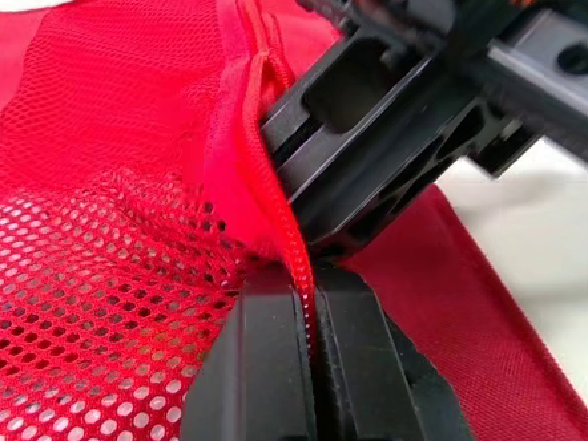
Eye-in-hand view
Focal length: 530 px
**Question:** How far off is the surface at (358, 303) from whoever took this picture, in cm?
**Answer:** 8

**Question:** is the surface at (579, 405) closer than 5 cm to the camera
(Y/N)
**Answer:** N

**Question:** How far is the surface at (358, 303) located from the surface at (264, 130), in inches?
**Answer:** 2

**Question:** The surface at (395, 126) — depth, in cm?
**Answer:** 9

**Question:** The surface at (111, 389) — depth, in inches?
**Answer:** 4

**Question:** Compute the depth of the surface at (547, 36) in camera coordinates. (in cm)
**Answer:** 8

